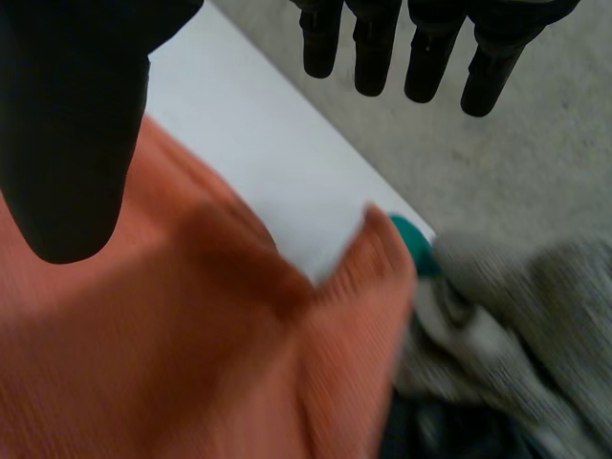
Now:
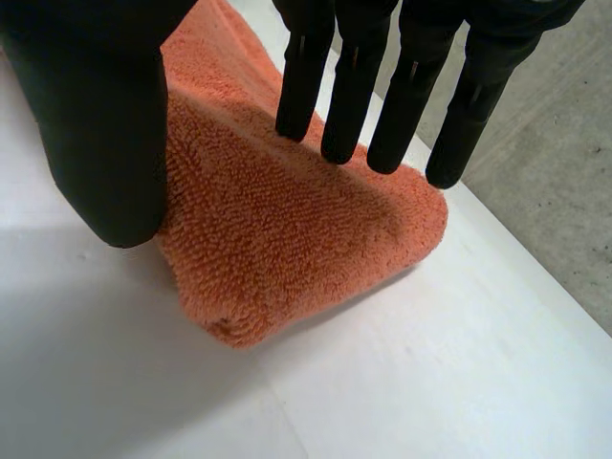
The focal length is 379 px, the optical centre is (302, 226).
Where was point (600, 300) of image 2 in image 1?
[347, 122]
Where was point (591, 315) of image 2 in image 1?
[343, 135]
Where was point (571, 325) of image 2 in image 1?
[309, 136]
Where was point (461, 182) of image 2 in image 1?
[236, 29]
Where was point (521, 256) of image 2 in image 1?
[282, 89]
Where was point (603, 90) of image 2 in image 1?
out of view
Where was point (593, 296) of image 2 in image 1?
[343, 119]
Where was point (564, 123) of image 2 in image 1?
out of view
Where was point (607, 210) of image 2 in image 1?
[345, 41]
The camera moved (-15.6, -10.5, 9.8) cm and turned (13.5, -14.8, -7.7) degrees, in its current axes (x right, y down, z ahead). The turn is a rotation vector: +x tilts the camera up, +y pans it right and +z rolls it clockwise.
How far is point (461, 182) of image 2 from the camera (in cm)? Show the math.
Match in image 1: (236, 29)
Lens distortion: small
Corrected for the turn = (236, 29) rotated by (-13.5, 14.8, 7.7) degrees = (355, 132)
Shift in x = 355 - 461 = -106 px
Pixels from centre = 355 - 302 = 53 px
Depth = (focal length * move right - pixels from centre * move ahead) / shift = (379 * (-15.6) - 53 * 9.8) / (-106) = (-5912.4 - 519.4) / (-106) = -6431.8 / (-106) = 60.7 cm
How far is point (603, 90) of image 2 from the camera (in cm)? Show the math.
Match in image 1: out of view, so can't triangulate
Depth by eye ≈ 49.1 cm
